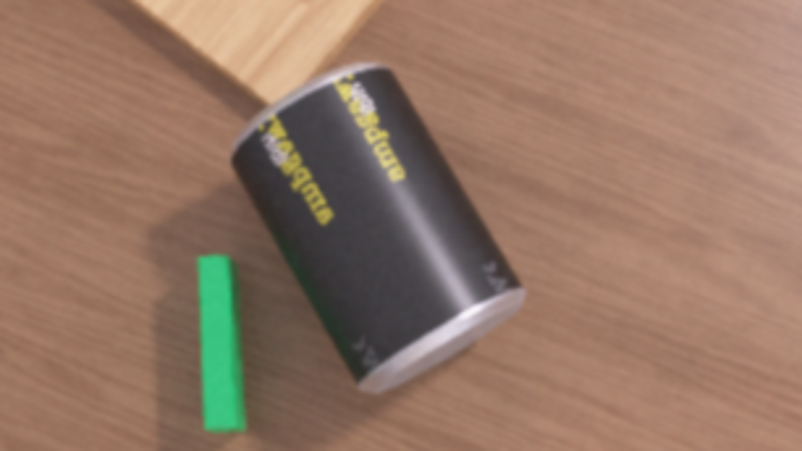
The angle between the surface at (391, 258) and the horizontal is 5 deg.
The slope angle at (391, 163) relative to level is 25 deg.
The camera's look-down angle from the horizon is 79 deg.
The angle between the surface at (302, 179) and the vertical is 63 deg.
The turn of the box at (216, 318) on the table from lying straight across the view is 86 deg.
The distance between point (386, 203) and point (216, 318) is 89 mm.
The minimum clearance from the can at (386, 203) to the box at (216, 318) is 19 mm.
